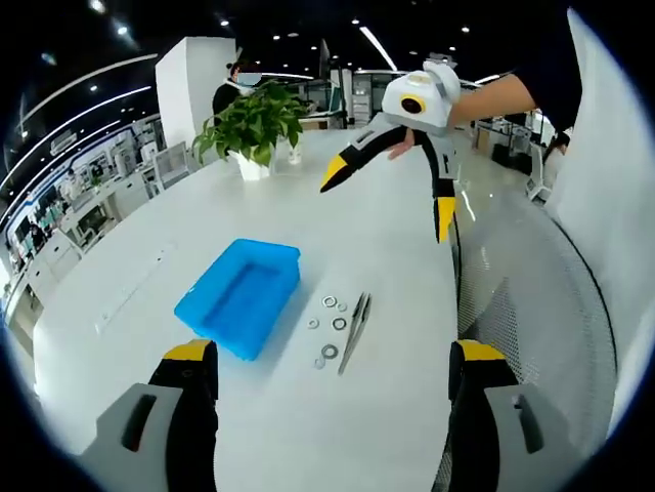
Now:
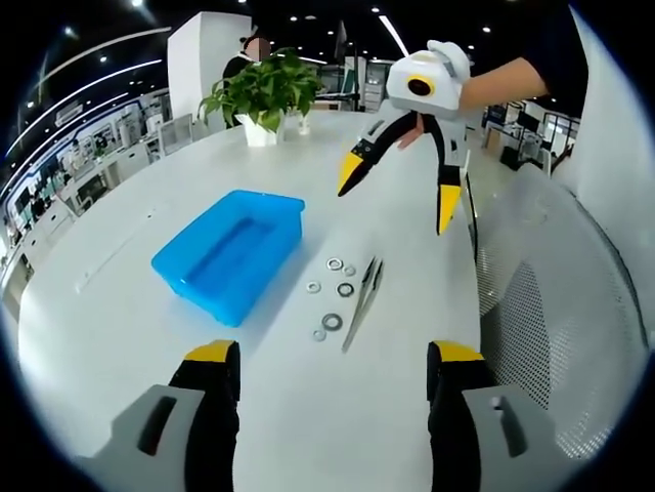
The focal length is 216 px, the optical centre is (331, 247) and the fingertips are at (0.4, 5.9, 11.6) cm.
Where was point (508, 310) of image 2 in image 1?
[483, 327]
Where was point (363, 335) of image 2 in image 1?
[356, 360]
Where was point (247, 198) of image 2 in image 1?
[249, 246]
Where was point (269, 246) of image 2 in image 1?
[272, 293]
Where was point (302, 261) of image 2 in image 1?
[302, 302]
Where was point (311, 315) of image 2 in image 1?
[312, 347]
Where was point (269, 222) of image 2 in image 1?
[270, 268]
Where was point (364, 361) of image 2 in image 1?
[358, 381]
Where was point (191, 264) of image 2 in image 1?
[207, 310]
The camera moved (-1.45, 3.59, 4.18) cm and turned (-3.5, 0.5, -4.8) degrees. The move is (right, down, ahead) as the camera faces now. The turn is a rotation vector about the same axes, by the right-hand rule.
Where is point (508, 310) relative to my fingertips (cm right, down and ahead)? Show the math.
In image 1: (483, 327)
Lens distortion: too large to triangulate
Depth ≈ 18.2 cm
Right of the camera ≈ 20.6 cm
Down from the camera ≈ 7.3 cm
Offset = (right, down, depth) − fingertips = (20.6, 7.3, 18.2) − (0.4, 5.9, 11.6) = (20.2, 1.4, 6.6) cm
Would closing now pinch that exact spot? no
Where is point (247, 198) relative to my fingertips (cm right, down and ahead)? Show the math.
In image 1: (249, 246)
Lens distortion: too large to triangulate
Depth ≈ 28.3 cm
Right of the camera ≈ -11.9 cm
Down from the camera ≈ -6.9 cm
Offset = (right, down, depth) − fingertips = (-11.9, -6.9, 28.3) − (0.4, 5.9, 11.6) = (-12.3, -12.8, 16.7) cm
Would closing now pinch that exact spot? no
